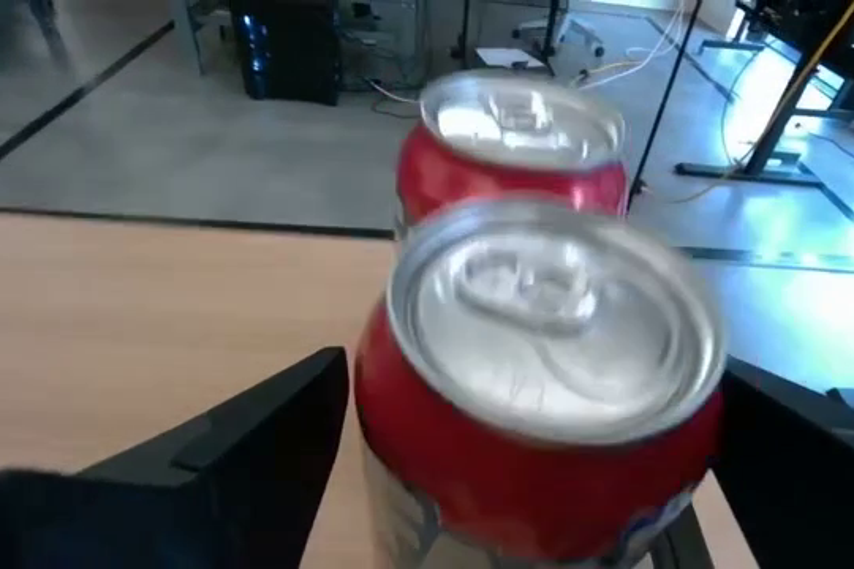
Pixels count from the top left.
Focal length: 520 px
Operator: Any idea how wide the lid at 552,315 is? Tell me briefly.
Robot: Edge to edge, the lid at 552,315 spans 2.1in.
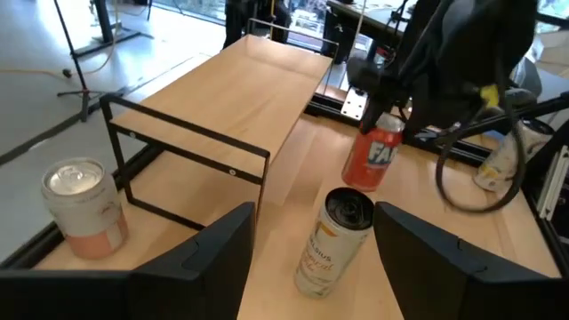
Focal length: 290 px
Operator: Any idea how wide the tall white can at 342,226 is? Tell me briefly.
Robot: Edge to edge, the tall white can at 342,226 spans 2.0in.
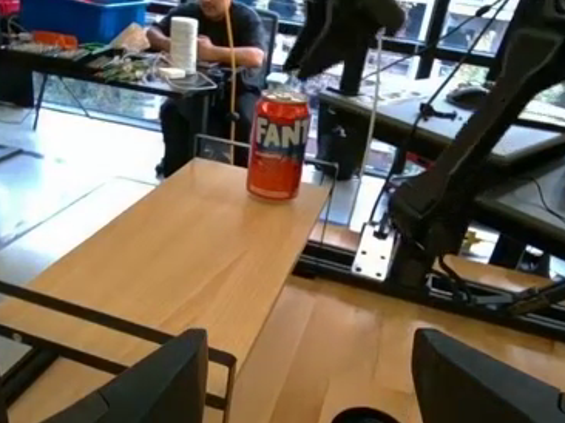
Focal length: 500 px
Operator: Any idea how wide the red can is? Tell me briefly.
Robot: Edge to edge, the red can spans 2.4in.
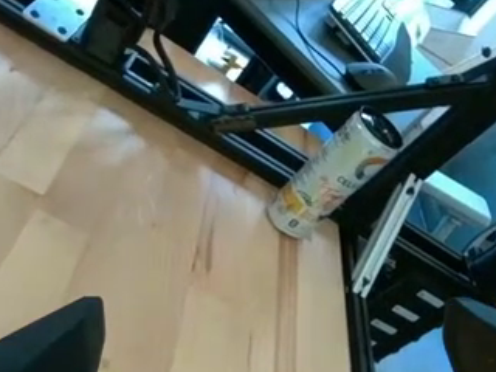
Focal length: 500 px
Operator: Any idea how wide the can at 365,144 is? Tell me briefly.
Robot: Edge to edge, the can at 365,144 spans 2.0in.
